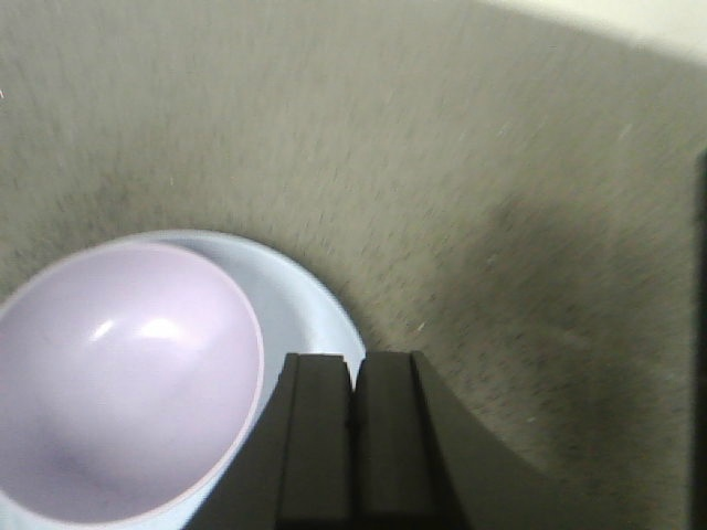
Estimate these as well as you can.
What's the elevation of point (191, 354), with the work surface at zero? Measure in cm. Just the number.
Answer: 1.5
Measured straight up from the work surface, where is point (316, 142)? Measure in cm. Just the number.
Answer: 0.0
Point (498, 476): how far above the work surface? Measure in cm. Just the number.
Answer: 25.0
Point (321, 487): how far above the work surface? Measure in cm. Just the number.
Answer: 24.5
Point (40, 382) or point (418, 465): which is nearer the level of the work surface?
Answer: point (40, 382)
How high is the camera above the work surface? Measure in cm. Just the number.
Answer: 32.6
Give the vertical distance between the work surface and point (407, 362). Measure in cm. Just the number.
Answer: 22.0
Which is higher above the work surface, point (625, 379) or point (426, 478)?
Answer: point (426, 478)
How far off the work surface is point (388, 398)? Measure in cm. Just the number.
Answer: 22.9
